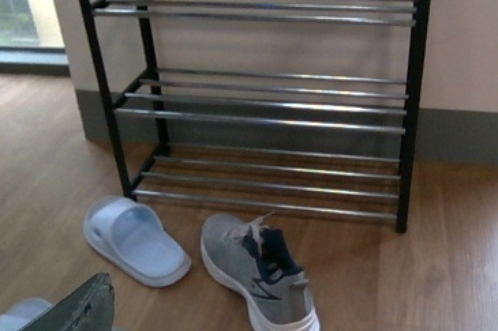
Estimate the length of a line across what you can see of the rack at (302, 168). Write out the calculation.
Physical span ≈ 51.5 cm
Edge pixels: (86, 34), (426, 34)
Span in pixels = 426 - 86 = 340 px
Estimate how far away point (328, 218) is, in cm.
97.8
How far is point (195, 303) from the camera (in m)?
0.82
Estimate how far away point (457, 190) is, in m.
1.05
